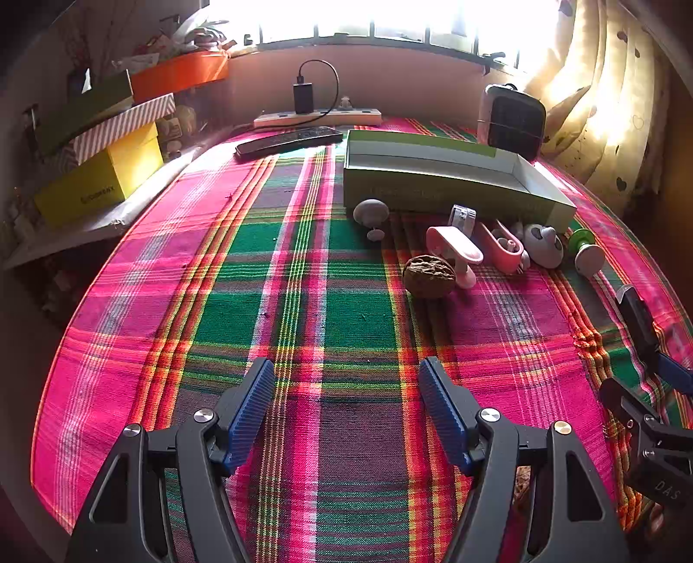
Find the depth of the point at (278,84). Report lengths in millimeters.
Its depth is about 497 mm.

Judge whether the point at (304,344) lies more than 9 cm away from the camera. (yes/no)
Yes.

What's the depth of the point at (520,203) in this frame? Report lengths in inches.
Close to 7.6 in.

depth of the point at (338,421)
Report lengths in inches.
Depth: 4.2 in.

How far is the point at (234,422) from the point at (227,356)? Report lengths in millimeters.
Somewhere around 62 mm.

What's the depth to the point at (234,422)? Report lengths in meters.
The camera is 0.071 m from the point at (234,422).

